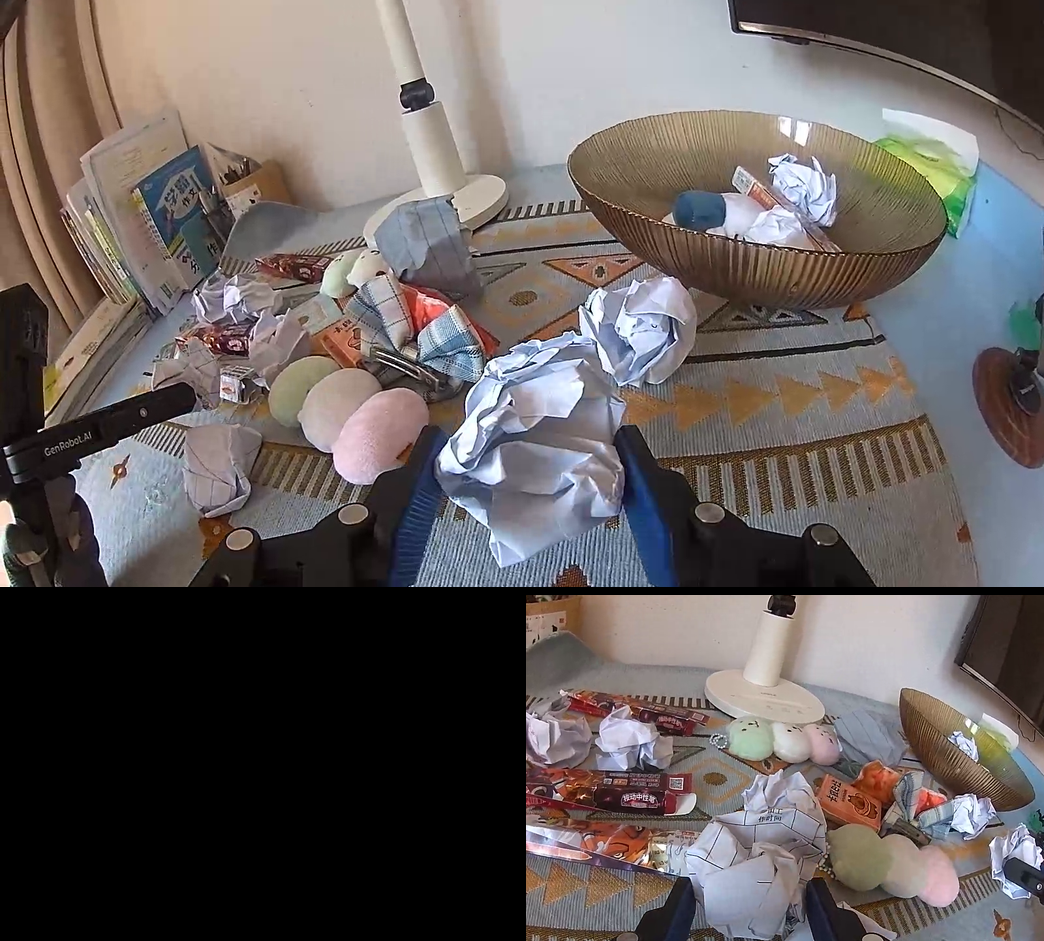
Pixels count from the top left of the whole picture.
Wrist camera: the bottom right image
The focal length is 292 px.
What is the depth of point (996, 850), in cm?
18.9
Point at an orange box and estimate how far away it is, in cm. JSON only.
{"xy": [849, 803], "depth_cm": 21.8}
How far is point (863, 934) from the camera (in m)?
0.080
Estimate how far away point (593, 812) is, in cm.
18.0
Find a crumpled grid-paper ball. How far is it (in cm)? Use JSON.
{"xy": [752, 873], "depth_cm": 10.5}
